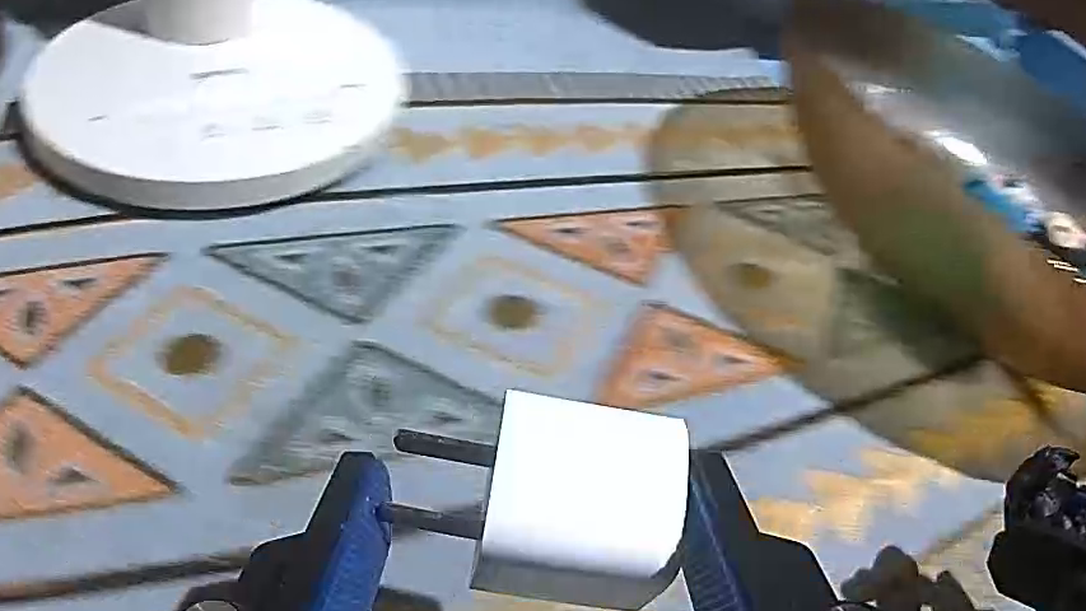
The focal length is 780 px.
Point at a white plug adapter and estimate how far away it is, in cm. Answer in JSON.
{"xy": [582, 502], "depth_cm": 10.3}
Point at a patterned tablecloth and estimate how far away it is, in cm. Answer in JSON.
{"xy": [51, 313], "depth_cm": 20.0}
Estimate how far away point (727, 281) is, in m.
0.281
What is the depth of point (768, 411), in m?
0.235
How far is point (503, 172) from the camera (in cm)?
30.2
